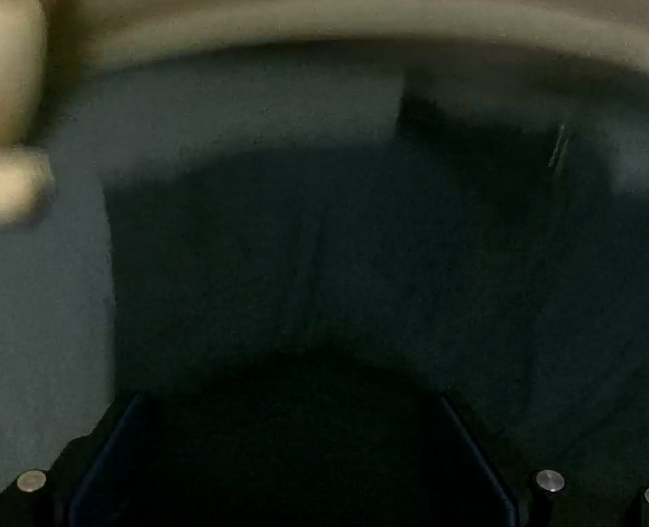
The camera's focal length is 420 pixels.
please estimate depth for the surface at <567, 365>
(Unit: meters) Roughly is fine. ~0.20 m
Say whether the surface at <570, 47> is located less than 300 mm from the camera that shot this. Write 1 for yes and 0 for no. 0
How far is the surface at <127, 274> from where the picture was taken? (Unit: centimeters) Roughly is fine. ~22 cm
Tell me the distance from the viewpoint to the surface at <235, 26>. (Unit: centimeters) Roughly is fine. ~40 cm
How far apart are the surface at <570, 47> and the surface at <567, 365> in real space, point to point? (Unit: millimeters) ~403 mm
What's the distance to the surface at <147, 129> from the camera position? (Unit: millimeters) ~334 mm
